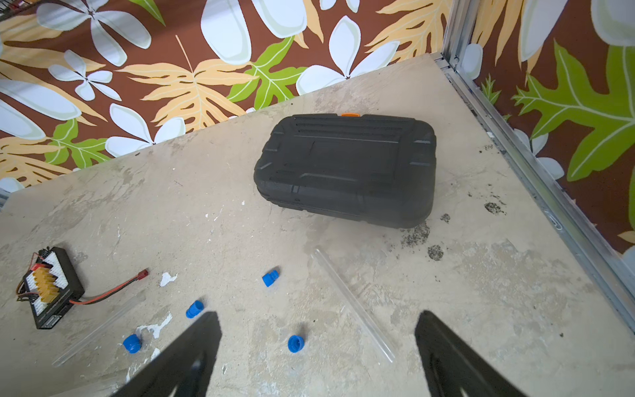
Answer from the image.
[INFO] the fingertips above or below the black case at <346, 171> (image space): below
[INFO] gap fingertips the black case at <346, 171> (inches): 8.4
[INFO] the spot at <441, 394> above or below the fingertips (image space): below
